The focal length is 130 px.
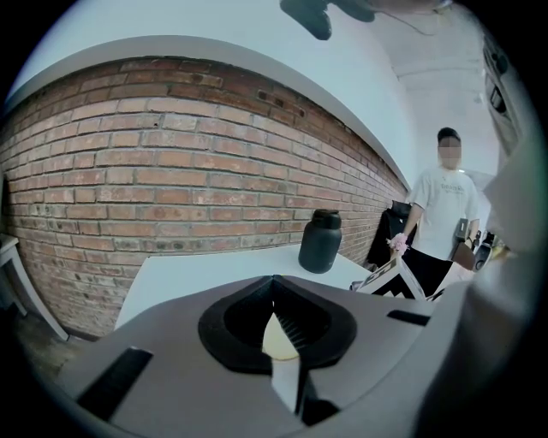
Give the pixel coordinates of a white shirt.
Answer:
(444, 214)

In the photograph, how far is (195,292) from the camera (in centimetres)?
27.3

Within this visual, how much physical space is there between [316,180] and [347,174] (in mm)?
281

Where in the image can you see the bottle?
(320, 241)

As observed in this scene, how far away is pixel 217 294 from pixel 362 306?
8.8 centimetres

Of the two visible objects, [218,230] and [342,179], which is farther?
[342,179]

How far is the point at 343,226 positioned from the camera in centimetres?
83.6

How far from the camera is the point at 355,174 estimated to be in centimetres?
76.2

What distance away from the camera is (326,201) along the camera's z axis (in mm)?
679

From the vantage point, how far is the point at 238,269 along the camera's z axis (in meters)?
0.400

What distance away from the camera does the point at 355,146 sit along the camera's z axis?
2.289ft

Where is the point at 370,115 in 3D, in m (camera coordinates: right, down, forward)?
(0.534, -0.559, 0.502)

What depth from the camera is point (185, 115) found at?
0.955 ft

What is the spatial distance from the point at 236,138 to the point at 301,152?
282 mm

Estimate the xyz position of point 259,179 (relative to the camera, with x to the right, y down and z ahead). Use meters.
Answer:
(-0.054, -0.141, 0.468)

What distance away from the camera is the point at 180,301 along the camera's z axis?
0.060 metres

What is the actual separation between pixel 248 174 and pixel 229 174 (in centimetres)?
6.8

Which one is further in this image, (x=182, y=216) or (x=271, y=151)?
(x=271, y=151)

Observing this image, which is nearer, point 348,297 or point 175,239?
point 348,297
